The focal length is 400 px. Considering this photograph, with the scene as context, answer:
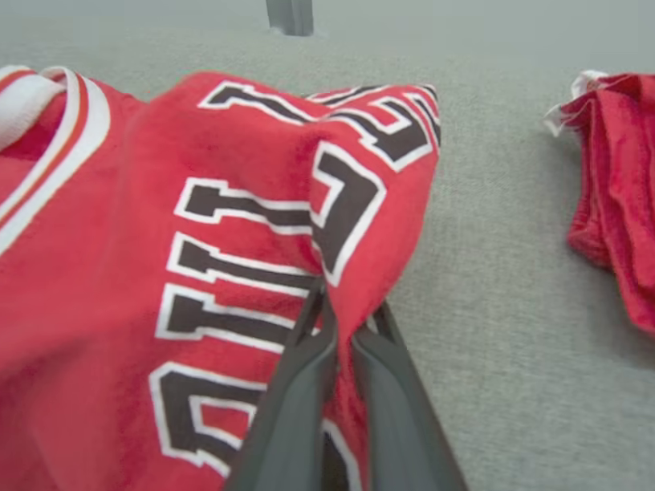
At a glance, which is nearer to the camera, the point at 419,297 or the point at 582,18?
the point at 419,297

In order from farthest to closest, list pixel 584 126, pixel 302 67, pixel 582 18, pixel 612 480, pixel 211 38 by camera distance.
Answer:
pixel 582 18
pixel 211 38
pixel 302 67
pixel 584 126
pixel 612 480

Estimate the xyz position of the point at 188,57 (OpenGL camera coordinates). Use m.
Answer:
(-0.103, 0.140, -0.295)

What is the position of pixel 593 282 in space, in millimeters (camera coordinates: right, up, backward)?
(113, -15, -164)

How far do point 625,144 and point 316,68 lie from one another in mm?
197

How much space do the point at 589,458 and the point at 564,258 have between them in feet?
0.268

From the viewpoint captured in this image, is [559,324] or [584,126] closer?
[559,324]

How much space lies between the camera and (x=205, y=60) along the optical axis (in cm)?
28.9

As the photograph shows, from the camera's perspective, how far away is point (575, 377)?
13.9cm

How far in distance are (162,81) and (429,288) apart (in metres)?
0.226

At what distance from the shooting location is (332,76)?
0.274m

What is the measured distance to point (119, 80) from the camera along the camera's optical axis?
0.270 metres

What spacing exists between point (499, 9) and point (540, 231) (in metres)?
0.463

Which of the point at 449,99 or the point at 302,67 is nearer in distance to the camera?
the point at 449,99

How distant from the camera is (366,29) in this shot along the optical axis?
1.902 feet

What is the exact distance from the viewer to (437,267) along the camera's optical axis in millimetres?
169

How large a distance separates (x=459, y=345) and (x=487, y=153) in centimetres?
11.8

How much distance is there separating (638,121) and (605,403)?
11.9cm

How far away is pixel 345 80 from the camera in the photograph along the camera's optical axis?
0.888 feet

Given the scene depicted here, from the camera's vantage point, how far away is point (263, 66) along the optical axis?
283mm

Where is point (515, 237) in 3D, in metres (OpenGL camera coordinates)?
(0.086, 0.003, -0.179)

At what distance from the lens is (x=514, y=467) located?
0.404 ft

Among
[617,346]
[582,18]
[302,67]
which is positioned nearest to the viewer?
[617,346]
